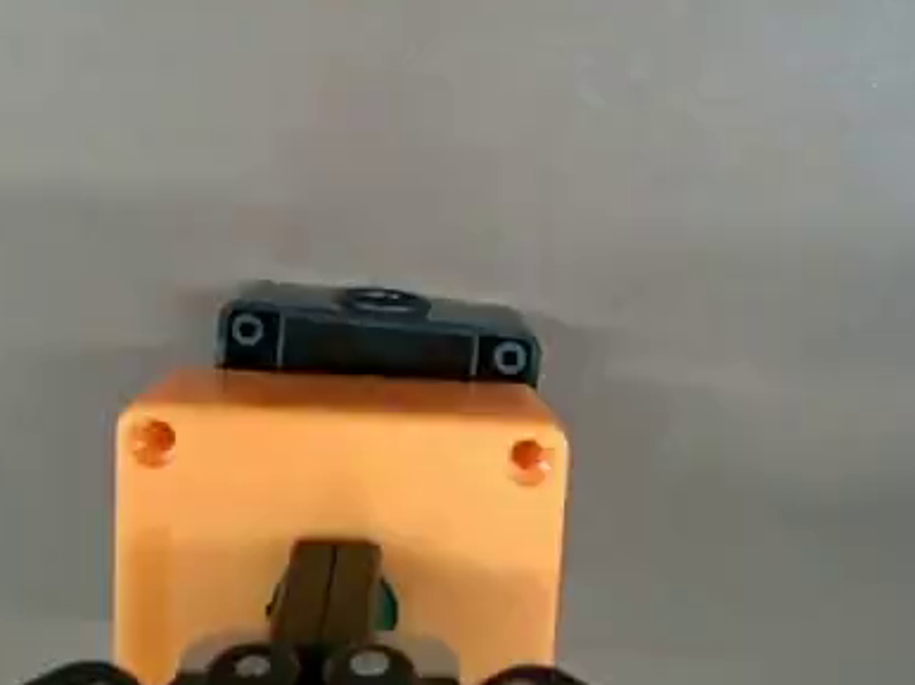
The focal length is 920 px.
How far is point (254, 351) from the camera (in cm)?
19.9
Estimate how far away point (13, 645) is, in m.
0.243
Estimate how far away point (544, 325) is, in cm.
22.7
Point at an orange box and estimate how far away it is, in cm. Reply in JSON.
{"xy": [238, 463], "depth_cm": 15.9}
